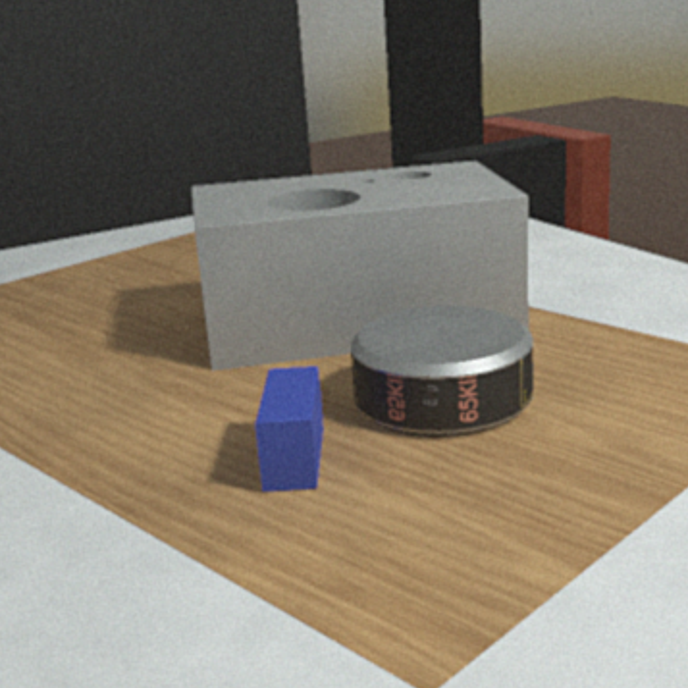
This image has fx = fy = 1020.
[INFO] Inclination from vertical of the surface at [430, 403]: 0 degrees
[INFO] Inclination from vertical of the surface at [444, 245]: 0 degrees
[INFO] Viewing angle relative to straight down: 69 degrees
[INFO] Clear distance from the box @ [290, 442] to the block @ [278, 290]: 8.6 cm
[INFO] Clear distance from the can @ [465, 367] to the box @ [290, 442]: 1.9 cm
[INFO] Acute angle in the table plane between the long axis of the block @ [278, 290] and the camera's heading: 83 degrees
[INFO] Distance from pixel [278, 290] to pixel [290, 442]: 14.3 cm
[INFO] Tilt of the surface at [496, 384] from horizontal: 90 degrees
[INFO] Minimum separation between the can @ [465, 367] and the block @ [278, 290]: 3.3 cm
